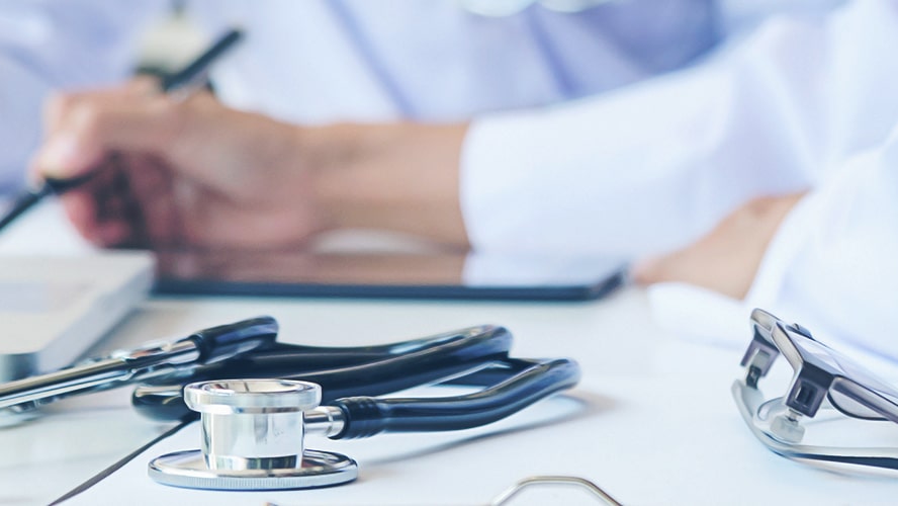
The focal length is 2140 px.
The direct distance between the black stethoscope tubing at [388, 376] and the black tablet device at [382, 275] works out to 27.3 centimetres.
